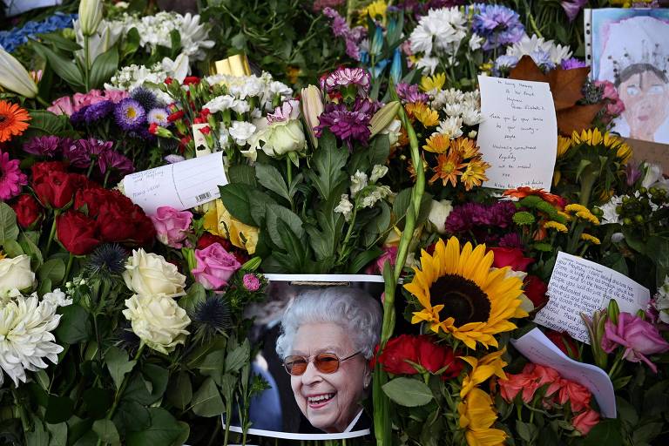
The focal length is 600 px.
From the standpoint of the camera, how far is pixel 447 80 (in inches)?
52.1

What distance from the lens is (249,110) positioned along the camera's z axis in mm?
1014

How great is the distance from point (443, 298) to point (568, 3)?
93cm

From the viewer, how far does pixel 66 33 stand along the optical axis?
4.41ft

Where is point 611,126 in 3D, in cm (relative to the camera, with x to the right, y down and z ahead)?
(57, -20, 124)

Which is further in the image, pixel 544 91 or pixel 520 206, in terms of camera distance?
pixel 544 91

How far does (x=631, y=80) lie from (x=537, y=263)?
643 mm

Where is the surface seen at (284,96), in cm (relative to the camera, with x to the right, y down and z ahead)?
(-9, -23, 112)

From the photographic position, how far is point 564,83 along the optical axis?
1172 millimetres

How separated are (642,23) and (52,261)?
125 centimetres

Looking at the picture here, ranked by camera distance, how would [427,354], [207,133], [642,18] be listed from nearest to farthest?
[427,354], [207,133], [642,18]

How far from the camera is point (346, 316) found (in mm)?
786

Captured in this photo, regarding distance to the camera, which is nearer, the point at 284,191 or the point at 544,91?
the point at 284,191

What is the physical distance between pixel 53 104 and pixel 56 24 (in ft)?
1.36

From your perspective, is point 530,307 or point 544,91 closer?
point 530,307

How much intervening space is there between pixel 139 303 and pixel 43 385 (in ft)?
0.51

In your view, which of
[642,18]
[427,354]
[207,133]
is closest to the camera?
[427,354]

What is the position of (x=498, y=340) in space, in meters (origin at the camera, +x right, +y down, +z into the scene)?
(0.21, 0.15, 0.77)

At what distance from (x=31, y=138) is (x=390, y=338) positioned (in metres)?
0.68

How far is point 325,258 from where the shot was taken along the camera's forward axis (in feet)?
2.68

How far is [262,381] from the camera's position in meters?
0.78

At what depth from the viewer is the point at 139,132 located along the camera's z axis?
112cm

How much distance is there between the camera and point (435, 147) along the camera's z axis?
3.10 feet
